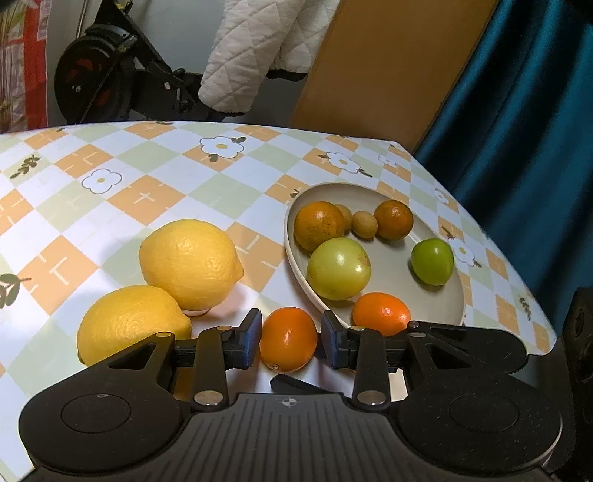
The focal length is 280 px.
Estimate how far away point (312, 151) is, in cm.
39.6
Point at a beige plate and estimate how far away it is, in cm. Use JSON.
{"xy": [429, 303], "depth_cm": 25.1}
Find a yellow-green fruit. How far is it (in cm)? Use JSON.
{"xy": [130, 313], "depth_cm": 11.1}
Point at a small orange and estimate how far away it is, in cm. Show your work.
Position in the image: (289, 332)
Edge pixels: (283, 372), (294, 307)
Size in pixels = sqrt((294 - 283)**2 + (372 - 307)**2) = 66 px
Physical size ~ 4.0 cm
Depth = focal length * physical size / size in pixels = 280 * 4.0 / 66 = 17.0 cm
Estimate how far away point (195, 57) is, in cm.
95.8
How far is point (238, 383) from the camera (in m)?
0.157
